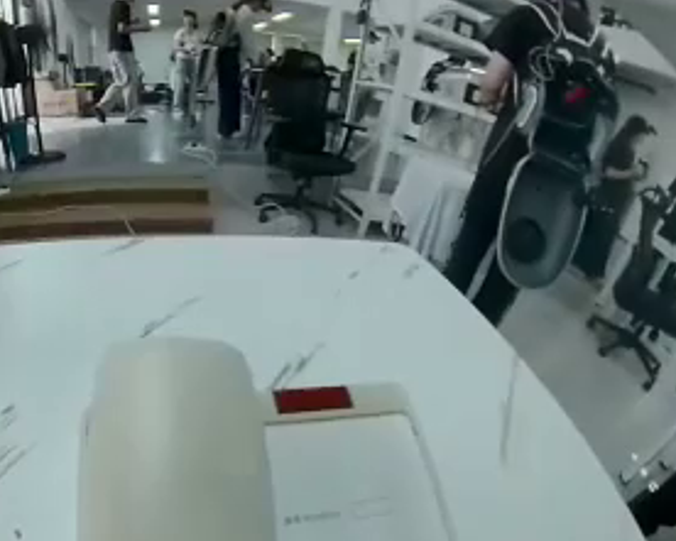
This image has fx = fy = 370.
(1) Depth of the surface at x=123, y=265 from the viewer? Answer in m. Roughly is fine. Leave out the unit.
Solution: 0.37
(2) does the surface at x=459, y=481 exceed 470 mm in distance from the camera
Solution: No
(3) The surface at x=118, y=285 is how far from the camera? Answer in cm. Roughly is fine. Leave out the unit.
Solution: 33
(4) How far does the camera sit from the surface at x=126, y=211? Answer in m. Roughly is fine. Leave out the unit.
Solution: 2.14
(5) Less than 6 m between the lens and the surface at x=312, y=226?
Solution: Yes
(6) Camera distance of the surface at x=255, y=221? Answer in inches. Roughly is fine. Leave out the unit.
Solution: 104
